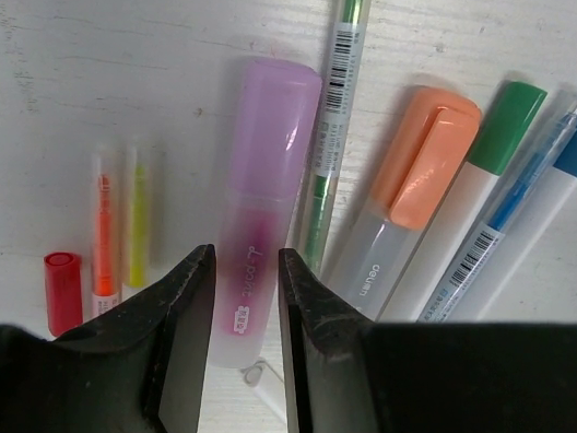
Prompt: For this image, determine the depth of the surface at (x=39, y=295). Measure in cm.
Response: 16cm

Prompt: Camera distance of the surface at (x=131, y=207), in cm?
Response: 15cm

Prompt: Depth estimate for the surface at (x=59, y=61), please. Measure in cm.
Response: 13cm

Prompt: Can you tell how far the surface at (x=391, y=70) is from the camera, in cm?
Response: 14cm

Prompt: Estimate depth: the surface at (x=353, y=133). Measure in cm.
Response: 15cm

